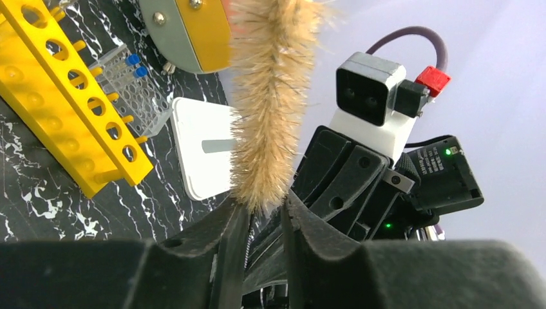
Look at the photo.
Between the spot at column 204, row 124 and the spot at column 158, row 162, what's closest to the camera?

spot at column 158, row 162

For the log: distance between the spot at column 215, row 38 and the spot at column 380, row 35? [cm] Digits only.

40.6

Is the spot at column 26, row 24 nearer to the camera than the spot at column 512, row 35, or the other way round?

spot at column 26, row 24

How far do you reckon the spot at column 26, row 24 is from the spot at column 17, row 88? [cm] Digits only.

8.6

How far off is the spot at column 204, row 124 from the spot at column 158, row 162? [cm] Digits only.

16.4

